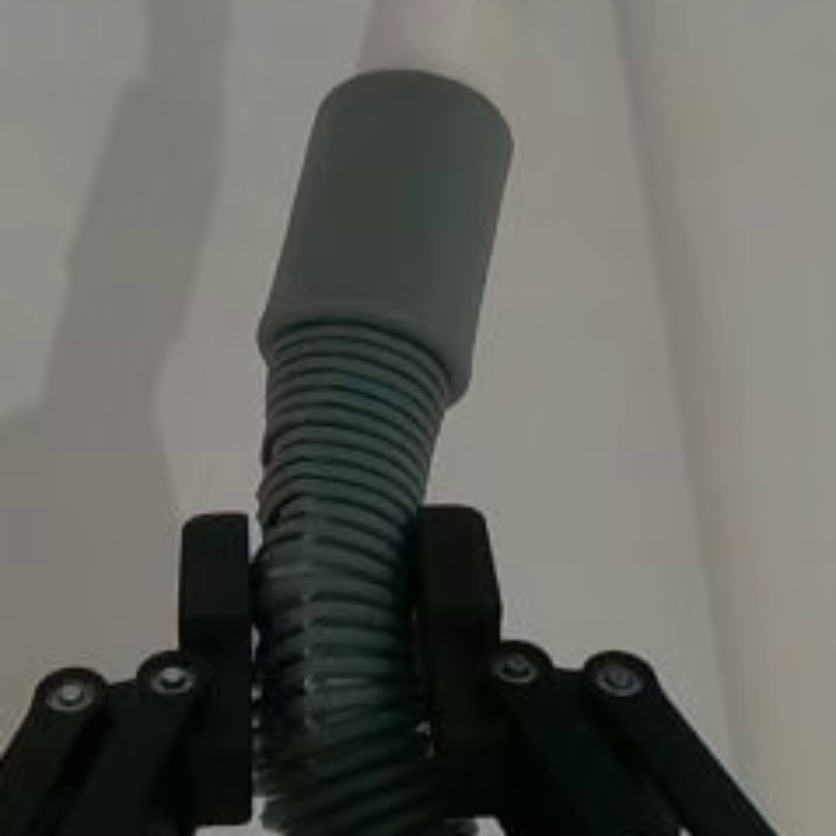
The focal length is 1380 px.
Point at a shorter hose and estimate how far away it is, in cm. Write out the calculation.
Position in the image: (358, 397)
Opposite edges: (256, 579), (403, 582)
Span in pixels = √((403 − 256)² + (582 − 579)²) = 147 px
Actual span ≈ 1.7 cm
Distance = focal length × actual span / span in pixels = 1380 × 1.7 / 147 = 16.0 cm
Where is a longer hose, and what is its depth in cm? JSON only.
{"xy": [383, 274], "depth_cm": 16.7}
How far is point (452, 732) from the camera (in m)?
0.147
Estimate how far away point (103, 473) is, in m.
0.223
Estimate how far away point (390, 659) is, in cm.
15.7
